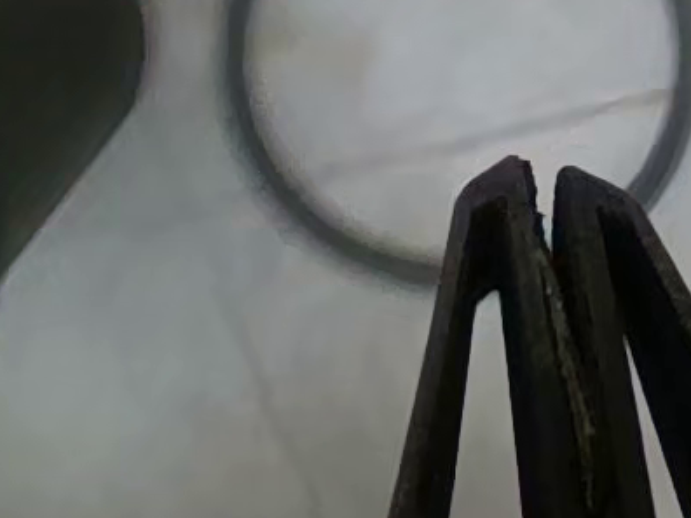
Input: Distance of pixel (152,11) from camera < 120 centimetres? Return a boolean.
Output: true
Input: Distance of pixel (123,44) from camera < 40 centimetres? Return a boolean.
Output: false
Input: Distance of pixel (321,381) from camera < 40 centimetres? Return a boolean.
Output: false
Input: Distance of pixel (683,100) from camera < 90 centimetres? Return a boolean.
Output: true
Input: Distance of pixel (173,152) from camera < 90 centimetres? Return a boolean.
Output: true
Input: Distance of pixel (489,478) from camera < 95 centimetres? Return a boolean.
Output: true
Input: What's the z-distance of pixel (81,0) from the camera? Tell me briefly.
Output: 55.0 centimetres, roughly.
